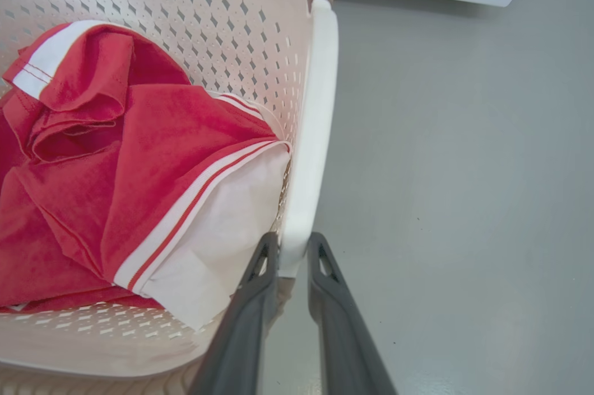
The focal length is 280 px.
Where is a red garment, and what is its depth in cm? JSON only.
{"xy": [100, 142], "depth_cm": 17.7}
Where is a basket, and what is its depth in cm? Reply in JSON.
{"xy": [251, 44], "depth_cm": 18.0}
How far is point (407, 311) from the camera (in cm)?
21.9
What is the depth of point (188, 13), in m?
0.174
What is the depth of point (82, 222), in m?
0.168
